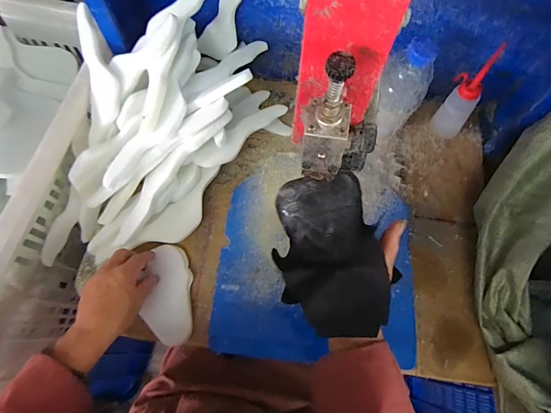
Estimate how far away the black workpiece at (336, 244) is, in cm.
39.1
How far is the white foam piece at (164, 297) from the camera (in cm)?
52.4
